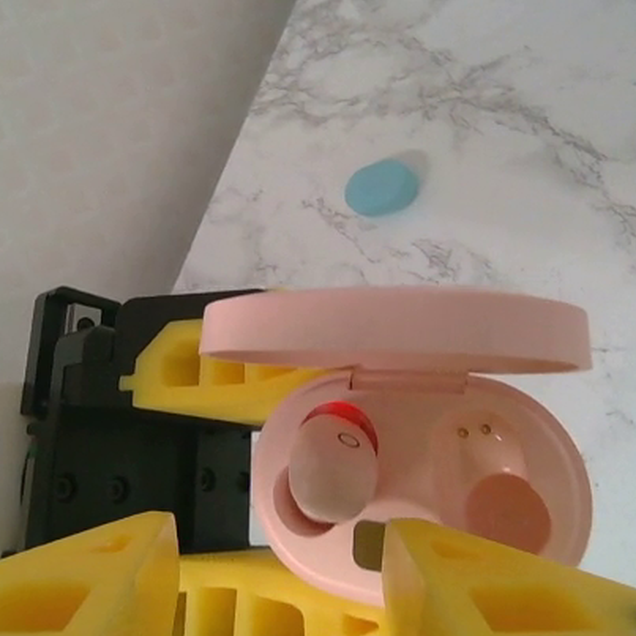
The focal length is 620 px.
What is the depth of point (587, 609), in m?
0.063
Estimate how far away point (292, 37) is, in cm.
67.8
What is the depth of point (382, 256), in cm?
51.8
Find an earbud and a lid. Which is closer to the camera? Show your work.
Earbud: pixel (332, 461), depth: about 10.5 cm
Lid: pixel (452, 330), depth: about 7.5 cm
Comparison: 7.5 < 10.5
Closer to the camera: lid
